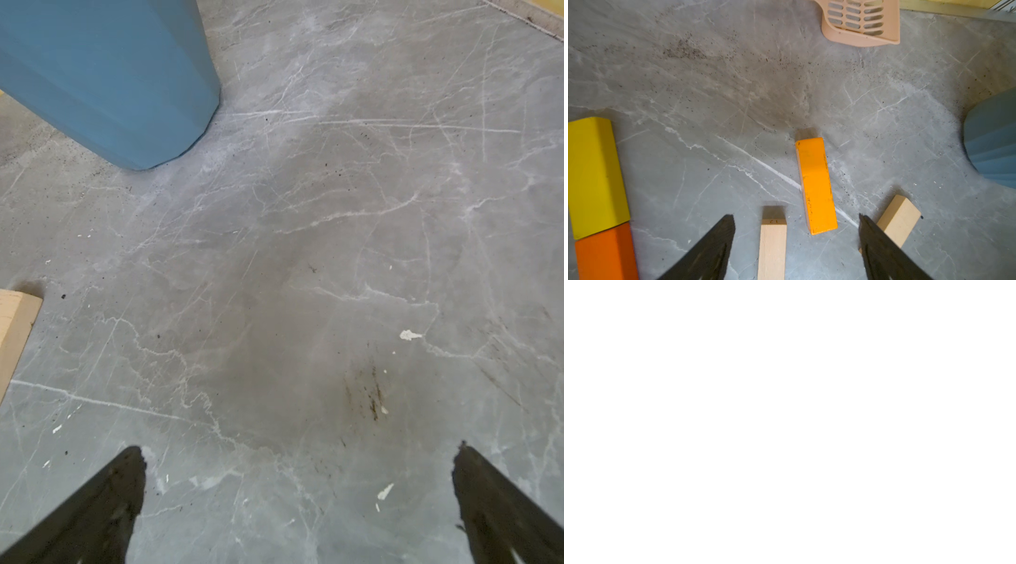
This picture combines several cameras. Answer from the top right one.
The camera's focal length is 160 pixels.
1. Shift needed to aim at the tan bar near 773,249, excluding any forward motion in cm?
1.9 centimetres left, 6.6 centimetres down
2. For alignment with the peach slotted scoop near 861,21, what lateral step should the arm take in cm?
8.6 centimetres right
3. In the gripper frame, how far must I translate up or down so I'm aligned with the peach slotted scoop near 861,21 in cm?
11.9 centimetres up
